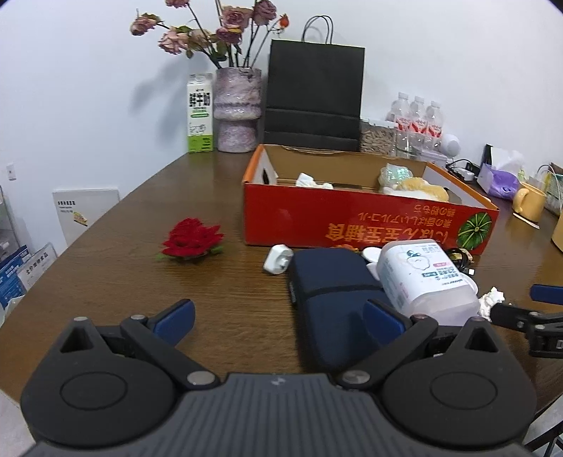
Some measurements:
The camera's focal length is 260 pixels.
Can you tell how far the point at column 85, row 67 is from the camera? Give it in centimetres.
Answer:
63.3
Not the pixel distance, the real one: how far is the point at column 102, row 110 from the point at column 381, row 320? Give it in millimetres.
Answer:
1031
